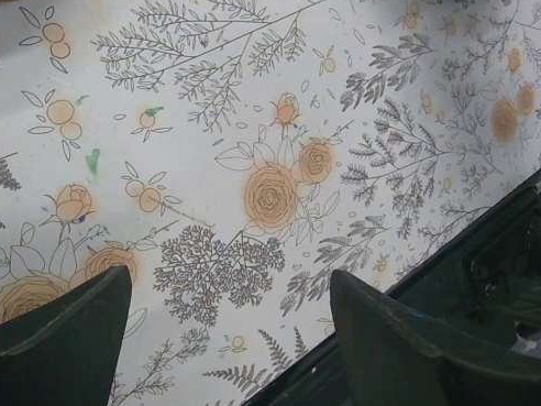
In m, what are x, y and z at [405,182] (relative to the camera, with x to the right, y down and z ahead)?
(0.102, -0.015, 0.338)

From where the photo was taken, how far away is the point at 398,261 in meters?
0.34

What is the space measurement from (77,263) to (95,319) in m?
0.11

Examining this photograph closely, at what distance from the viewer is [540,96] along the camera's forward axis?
44.3 cm

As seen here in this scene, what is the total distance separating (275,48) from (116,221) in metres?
0.14

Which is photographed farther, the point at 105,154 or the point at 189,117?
the point at 189,117

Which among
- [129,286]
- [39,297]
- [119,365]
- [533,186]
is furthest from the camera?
[533,186]

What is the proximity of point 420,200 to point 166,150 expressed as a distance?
0.693 ft

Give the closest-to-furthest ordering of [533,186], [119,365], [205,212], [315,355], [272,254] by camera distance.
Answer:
1. [119,365]
2. [205,212]
3. [272,254]
4. [315,355]
5. [533,186]

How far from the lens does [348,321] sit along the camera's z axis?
0.13 meters

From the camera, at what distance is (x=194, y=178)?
0.789 ft

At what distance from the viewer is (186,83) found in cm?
23.7

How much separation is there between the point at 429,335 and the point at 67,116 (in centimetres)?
18.6

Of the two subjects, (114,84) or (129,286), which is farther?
(114,84)

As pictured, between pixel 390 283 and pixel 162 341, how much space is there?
0.18 meters

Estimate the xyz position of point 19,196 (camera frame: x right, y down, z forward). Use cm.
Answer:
(-11.7, -0.3, 19.1)

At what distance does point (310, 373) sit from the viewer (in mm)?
296

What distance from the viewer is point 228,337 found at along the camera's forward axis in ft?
0.83

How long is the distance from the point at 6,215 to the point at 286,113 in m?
0.17

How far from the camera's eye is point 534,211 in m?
0.43

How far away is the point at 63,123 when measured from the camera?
0.20m

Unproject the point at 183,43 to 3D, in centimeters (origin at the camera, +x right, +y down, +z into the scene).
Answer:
(-4.8, -8.7, 23.6)

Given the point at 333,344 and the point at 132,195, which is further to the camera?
the point at 333,344
